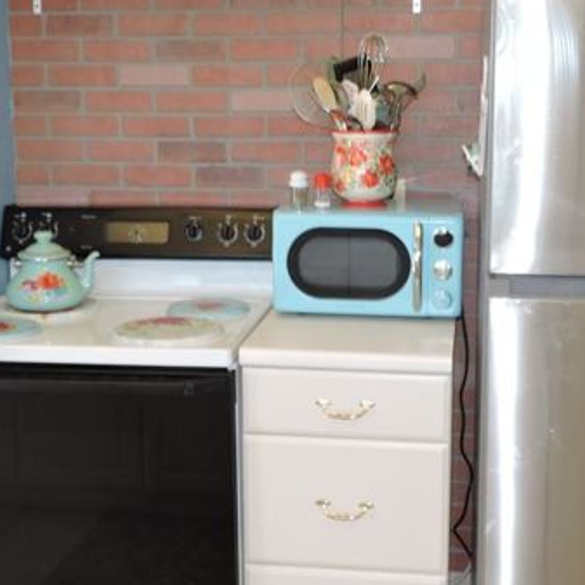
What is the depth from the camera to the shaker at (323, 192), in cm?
259.1
